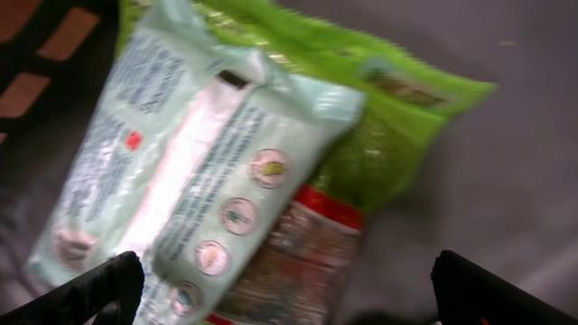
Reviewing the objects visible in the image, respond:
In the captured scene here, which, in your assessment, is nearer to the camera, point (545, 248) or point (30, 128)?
point (545, 248)

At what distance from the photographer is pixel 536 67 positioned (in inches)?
4.77

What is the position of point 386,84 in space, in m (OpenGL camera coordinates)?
(0.041, 0.034, -0.125)

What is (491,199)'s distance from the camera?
0.430 ft

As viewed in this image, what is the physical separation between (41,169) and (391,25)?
0.19 m

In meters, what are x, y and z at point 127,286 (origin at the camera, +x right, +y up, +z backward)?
(-0.048, -0.037, -0.087)

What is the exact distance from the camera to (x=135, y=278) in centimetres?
9.1

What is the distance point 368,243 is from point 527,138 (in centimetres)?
8.3

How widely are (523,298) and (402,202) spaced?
0.243 feet

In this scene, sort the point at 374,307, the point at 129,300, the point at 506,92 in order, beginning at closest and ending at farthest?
1. the point at 129,300
2. the point at 506,92
3. the point at 374,307

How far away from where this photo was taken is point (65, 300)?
0.212ft

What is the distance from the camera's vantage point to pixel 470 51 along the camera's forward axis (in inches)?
4.86

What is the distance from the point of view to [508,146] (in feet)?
0.42

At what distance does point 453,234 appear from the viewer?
0.14m

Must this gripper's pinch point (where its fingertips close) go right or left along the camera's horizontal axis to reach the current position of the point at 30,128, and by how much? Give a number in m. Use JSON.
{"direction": "left", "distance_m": 0.134}

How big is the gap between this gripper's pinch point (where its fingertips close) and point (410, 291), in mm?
82

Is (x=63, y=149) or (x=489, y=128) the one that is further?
(x=63, y=149)

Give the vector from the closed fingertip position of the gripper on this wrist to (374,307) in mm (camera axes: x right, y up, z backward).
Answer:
(44, -39, -52)

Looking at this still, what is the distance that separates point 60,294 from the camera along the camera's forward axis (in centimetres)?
6.5

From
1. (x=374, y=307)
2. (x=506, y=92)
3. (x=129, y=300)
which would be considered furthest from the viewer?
(x=374, y=307)

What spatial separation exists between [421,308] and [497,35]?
0.13 meters

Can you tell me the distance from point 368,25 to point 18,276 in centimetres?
23.2

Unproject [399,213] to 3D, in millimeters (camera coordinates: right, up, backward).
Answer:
(52, -24, -138)

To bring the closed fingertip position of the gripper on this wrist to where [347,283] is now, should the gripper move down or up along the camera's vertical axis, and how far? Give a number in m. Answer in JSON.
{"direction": "down", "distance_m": 0.027}

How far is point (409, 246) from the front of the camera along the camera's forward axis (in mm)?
140

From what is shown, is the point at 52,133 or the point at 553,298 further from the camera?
the point at 52,133
